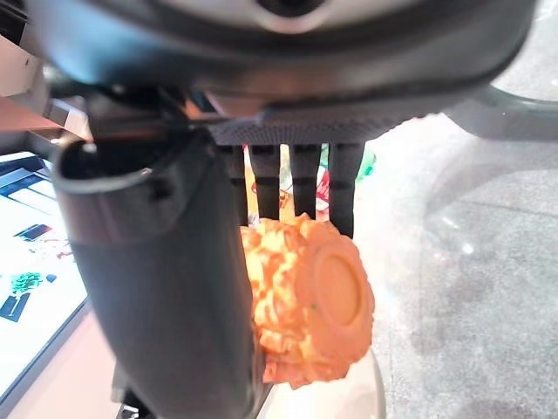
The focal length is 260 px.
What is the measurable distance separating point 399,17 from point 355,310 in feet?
0.310

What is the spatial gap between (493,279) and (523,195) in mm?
181

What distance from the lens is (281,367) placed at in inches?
3.71

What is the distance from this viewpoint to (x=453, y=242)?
614mm

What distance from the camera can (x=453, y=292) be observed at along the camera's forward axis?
1.844 ft

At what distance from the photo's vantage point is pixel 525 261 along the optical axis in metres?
0.478

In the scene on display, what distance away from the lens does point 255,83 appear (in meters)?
0.048

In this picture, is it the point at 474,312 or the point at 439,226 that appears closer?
the point at 474,312

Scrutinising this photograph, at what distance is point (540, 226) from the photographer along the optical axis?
1.572 feet

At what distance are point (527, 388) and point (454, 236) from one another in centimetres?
31.1

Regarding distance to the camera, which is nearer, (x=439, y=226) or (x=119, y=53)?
(x=119, y=53)

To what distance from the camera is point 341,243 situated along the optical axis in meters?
0.111

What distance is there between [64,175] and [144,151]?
1.3 centimetres

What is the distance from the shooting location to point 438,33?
0.040 meters

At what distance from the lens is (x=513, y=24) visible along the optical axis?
4.4 cm

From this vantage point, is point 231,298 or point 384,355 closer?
point 231,298

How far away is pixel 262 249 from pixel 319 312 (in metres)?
0.032

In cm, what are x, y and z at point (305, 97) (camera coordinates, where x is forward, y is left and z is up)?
(5.0, -0.5, 2.3)

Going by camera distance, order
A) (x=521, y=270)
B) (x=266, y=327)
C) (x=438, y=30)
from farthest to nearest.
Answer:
(x=521, y=270) > (x=266, y=327) > (x=438, y=30)

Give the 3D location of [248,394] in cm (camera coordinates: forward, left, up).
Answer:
(8.0, 0.9, -5.2)

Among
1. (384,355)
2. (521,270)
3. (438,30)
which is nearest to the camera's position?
(438,30)

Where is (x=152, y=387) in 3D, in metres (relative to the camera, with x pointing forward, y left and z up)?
(0.061, 0.029, -0.039)

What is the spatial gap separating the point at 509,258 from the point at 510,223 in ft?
0.244
